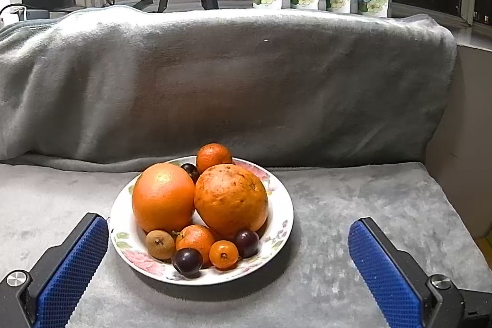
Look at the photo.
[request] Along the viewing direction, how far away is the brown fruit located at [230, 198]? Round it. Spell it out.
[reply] Ten inches.
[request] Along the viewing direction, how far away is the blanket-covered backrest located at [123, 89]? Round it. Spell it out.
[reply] Thirteen inches.
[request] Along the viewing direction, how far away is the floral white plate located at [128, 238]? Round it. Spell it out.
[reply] Ten inches.
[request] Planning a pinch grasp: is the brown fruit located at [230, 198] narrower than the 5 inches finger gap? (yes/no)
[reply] Yes.
